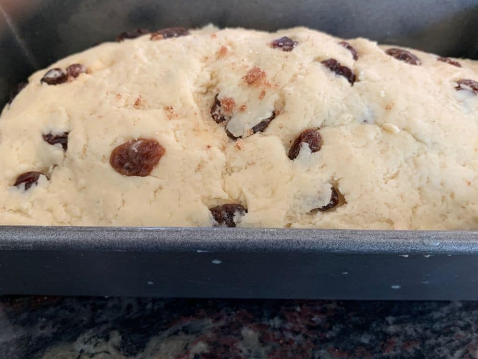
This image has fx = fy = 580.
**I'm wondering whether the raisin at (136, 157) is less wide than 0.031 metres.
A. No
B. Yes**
B

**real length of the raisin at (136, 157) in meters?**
0.019 metres

